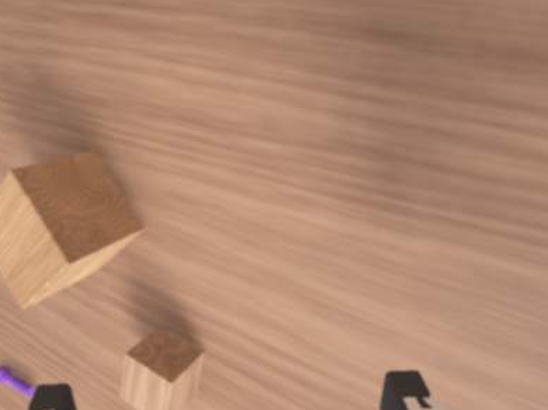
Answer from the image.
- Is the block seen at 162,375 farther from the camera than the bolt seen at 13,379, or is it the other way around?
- the bolt
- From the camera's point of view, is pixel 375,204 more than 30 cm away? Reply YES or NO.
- NO
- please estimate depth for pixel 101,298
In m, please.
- 0.223 m
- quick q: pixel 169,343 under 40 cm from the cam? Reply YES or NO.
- YES
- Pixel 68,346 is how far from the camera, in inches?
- 9.7 in
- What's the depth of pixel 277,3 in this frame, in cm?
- 14.6 cm
